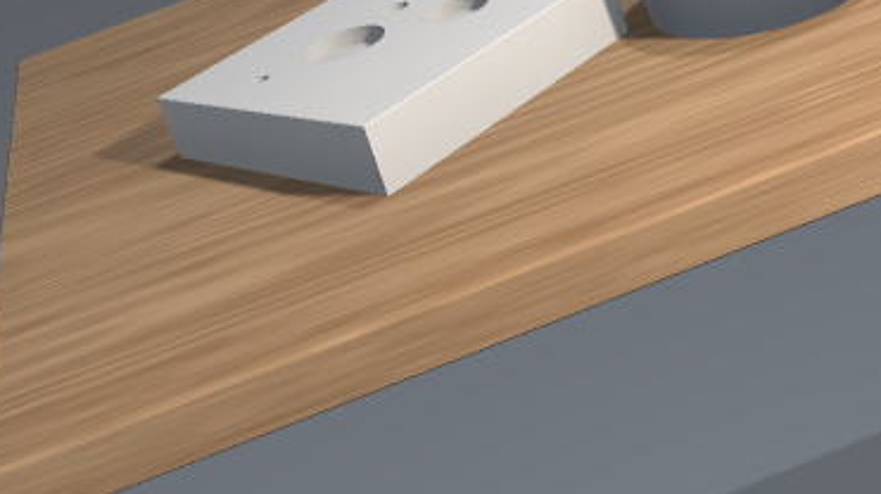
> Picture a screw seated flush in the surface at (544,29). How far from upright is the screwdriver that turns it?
89°
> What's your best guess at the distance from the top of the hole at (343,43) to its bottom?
0.4 inches
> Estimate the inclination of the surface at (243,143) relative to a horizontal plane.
90°
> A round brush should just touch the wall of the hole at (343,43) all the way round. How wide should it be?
1.9 inches
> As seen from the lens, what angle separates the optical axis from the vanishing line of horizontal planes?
26°
